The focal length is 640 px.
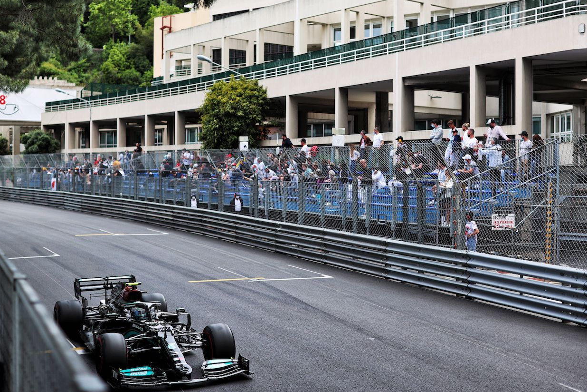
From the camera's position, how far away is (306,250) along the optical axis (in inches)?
641

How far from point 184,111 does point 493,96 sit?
2034cm

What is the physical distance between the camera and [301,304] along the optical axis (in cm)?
1089

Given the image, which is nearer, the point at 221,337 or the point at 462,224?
the point at 221,337

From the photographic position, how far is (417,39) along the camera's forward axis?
2660 cm

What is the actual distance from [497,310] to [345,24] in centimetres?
2584

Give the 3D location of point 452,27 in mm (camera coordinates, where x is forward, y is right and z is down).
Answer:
(24884, 6175, -6545)

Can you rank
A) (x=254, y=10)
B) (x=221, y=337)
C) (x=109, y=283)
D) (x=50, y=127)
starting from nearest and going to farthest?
(x=221, y=337), (x=109, y=283), (x=254, y=10), (x=50, y=127)

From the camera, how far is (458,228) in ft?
40.3

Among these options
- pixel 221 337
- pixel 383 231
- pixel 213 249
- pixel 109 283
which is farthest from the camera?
pixel 213 249

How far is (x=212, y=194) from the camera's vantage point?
21.5 m

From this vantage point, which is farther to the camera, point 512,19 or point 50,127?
point 50,127

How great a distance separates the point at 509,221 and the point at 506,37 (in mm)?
12885

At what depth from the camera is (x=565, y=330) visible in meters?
9.41

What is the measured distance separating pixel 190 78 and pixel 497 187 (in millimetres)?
34574

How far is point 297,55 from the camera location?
111 ft

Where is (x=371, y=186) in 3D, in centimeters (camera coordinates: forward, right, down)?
(1486, 181, -22)

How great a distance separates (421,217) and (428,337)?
484 cm

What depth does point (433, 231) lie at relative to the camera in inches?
512

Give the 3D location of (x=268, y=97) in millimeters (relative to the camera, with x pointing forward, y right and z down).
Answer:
(35977, -1431, -5548)

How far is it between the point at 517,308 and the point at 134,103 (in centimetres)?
4297

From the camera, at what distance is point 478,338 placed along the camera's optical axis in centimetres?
880

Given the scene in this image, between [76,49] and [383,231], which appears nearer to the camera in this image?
[383,231]
